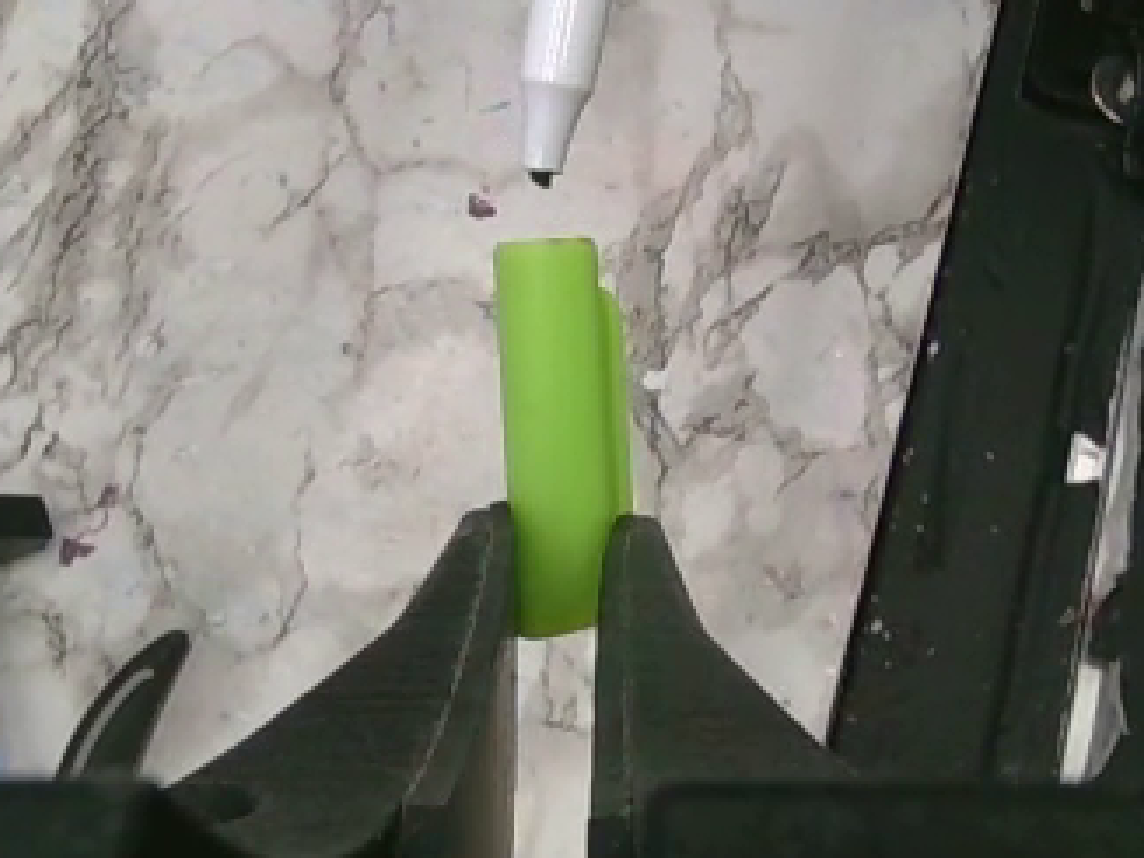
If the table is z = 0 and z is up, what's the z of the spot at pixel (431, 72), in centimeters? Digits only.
0.0
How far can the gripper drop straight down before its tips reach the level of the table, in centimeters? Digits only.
22.6
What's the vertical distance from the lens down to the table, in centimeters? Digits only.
37.2
